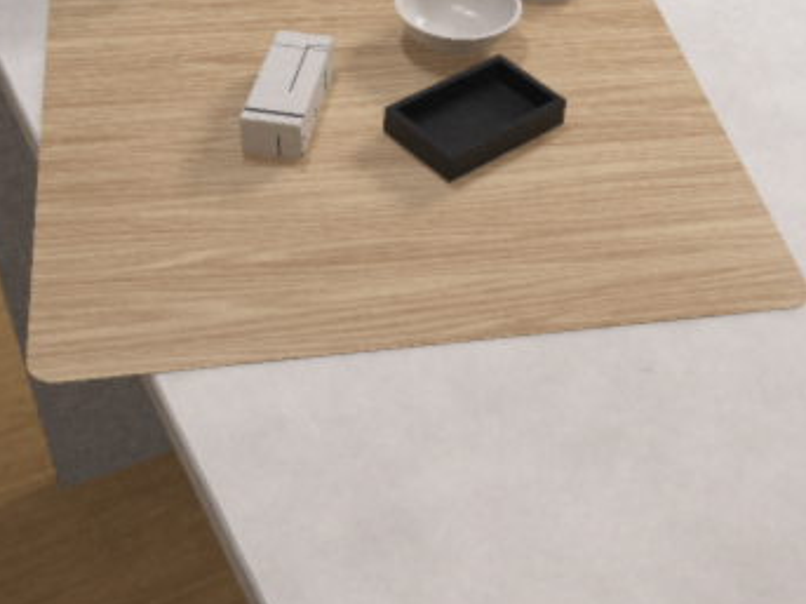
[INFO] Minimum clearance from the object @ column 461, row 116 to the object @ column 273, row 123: 40 millimetres
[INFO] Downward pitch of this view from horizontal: 46 deg
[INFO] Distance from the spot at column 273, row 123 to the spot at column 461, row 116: 115 millimetres
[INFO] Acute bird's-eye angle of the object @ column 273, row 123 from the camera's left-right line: 80 deg
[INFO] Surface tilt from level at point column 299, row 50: 0 deg
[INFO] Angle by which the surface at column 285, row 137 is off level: 89 deg
